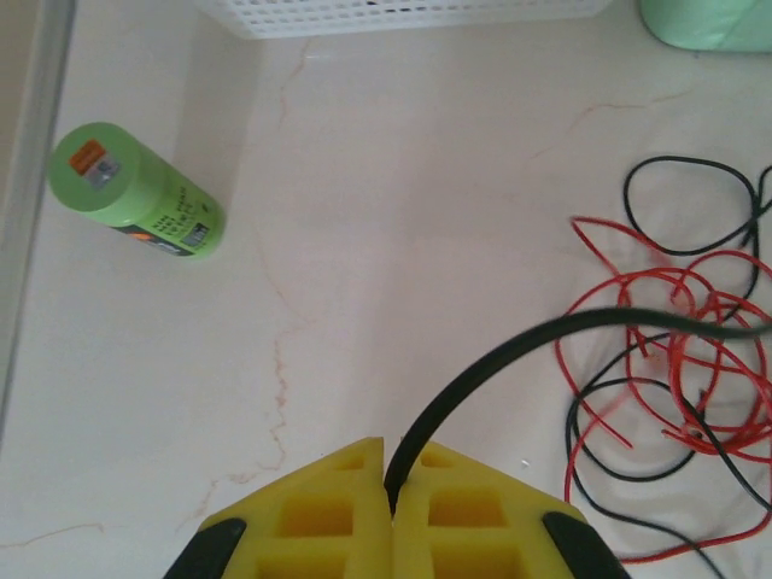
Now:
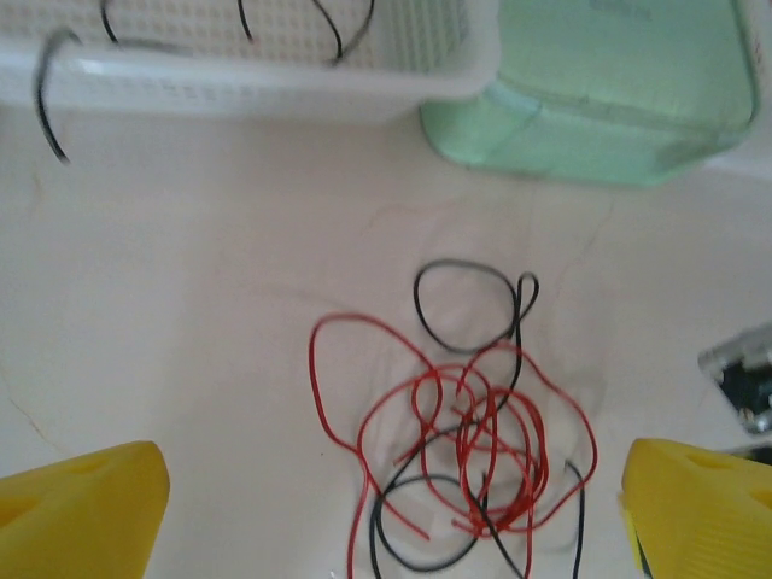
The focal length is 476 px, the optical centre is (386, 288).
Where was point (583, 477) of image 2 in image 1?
out of view
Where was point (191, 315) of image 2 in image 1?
[402, 212]
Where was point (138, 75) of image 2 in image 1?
out of view
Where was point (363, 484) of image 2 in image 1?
[560, 382]
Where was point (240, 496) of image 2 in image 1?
[442, 374]
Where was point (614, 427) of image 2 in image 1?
out of view
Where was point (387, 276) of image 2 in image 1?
[594, 176]
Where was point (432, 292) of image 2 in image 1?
[645, 192]
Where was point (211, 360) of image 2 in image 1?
[419, 252]
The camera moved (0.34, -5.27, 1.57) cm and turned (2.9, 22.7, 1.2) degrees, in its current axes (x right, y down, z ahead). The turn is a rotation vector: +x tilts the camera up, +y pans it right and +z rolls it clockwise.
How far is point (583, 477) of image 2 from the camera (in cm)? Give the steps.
Match in image 1: out of view, so can't triangulate
Depth ≈ 35.8 cm
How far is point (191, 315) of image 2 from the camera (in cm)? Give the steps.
Match in image 1: (402, 212)
Lens distortion: small
Without the rotation = (402, 212) rotated by (-2.9, -22.7, -1.2) degrees = (204, 234)
Parallax in y = 234 − 315 = -81 px
Pixels from centre = 234 − 288 = -54 px
Depth = (focal length × move down − pixels from centre × move ahead) ÷ parallax = (476 × (-5.27) − (-54) × 1.57) ÷ (-81) = (-2508.52 − (-84.78)) ÷ (-81) = -2423.74 ÷ (-81) = 29.9 cm
